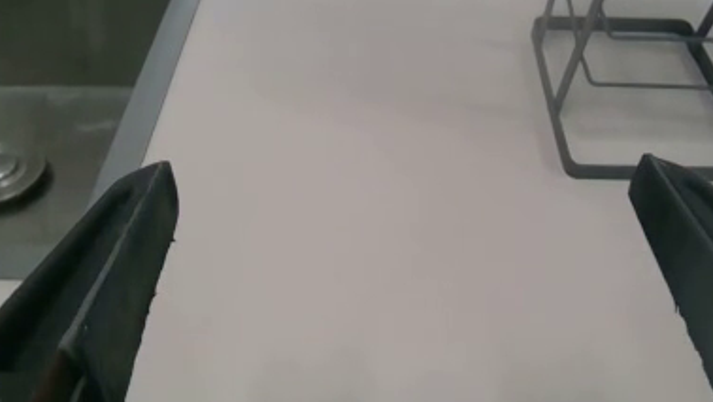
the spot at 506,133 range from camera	39.8 centimetres
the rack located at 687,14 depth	49.2 centimetres
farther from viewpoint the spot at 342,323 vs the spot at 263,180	the spot at 263,180
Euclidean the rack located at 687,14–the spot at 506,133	22.2 centimetres
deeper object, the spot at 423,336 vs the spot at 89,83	the spot at 89,83
